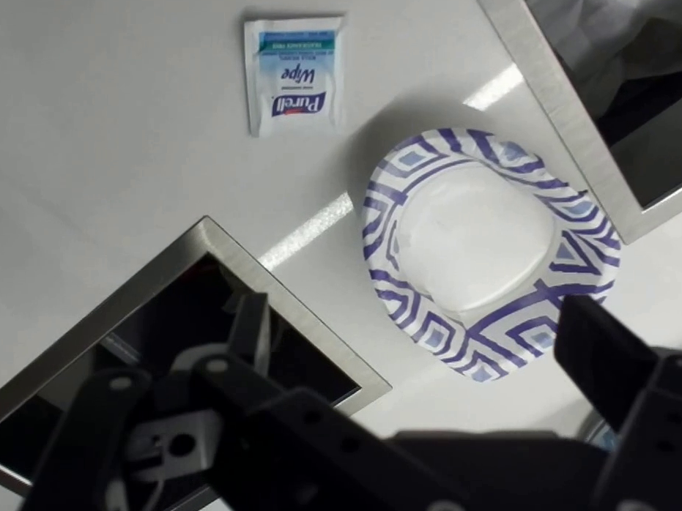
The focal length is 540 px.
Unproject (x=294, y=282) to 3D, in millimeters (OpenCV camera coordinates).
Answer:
(-30, 18, 342)

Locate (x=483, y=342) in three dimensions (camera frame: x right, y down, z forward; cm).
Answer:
(9.0, 5.6, 34.8)

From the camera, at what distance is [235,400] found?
10.0 cm

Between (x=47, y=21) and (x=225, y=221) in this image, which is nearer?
(x=47, y=21)

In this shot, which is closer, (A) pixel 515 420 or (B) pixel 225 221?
(B) pixel 225 221

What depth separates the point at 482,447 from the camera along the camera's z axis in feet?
0.31

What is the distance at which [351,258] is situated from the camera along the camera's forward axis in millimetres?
337

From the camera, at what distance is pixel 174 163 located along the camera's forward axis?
294mm

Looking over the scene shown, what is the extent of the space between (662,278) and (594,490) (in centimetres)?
34.2

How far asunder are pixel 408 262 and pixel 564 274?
9.5 cm

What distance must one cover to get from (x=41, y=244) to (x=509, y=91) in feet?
0.92

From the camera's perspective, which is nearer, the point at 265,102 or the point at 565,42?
the point at 265,102

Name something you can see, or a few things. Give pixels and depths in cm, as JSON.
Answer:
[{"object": "wipe packet", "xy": [298, 73], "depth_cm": 27.5}, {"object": "paper bowl", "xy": [475, 239], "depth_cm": 33.7}]

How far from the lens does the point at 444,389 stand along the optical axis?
0.40 meters

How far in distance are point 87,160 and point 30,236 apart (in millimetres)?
64

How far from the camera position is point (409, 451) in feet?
0.28

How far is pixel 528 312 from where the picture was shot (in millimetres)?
350

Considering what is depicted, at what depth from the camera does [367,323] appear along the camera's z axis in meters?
0.36
